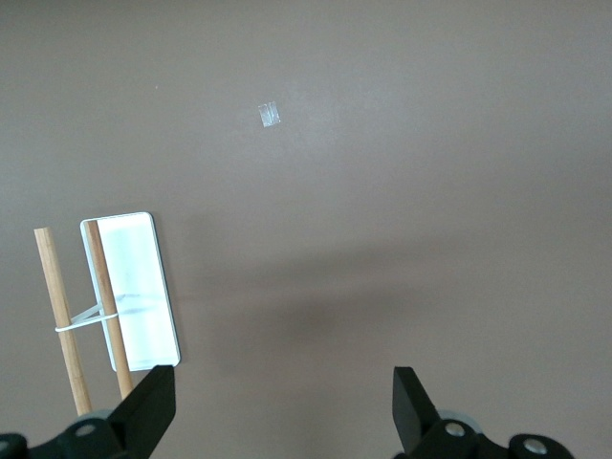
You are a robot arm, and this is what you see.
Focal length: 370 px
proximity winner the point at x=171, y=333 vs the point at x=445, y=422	The point at x=445, y=422.
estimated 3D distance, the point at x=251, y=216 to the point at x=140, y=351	27.6 centimetres.
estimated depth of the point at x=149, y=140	52.8 centimetres.
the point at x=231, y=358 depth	57.1 centimetres.
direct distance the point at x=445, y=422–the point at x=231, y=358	50.7 centimetres.
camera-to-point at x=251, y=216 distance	53.8 centimetres.
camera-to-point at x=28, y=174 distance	54.1 centimetres.
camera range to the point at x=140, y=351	57.1 centimetres.
